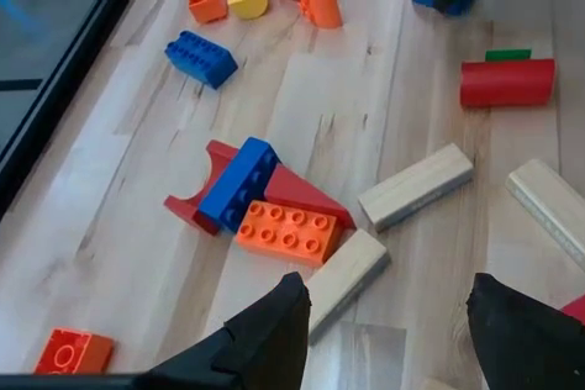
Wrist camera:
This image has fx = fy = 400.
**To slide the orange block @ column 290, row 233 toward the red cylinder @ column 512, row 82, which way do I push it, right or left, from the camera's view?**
right

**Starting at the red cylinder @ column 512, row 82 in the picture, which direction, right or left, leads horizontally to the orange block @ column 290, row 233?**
left

